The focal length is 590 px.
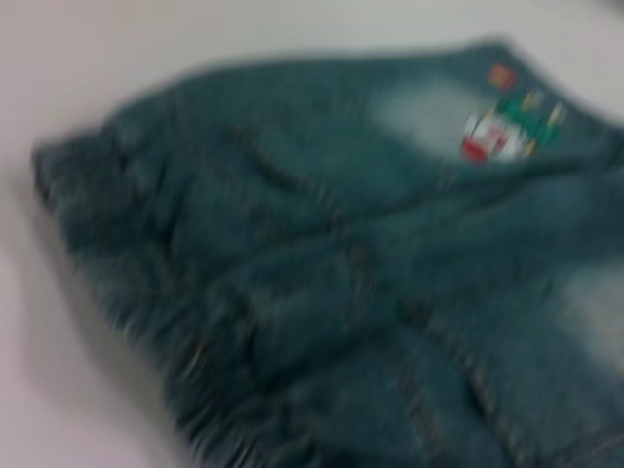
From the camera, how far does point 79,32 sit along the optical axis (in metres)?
0.395

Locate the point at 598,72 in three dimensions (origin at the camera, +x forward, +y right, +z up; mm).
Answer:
(621, 303, 170)

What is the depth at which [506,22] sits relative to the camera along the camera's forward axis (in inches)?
24.29

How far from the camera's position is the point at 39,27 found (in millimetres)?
388

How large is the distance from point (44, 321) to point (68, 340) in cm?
1.6

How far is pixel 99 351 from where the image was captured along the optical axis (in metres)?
0.276

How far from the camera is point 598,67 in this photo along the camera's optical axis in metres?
0.625

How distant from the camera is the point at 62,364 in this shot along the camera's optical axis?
270 mm

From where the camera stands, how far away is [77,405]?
0.264 m

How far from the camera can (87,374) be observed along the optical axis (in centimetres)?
26.9

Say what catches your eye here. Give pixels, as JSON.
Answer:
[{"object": "shorts", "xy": [341, 274]}]

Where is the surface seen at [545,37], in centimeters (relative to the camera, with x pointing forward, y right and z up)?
(62.9, 25.2, 20.9)
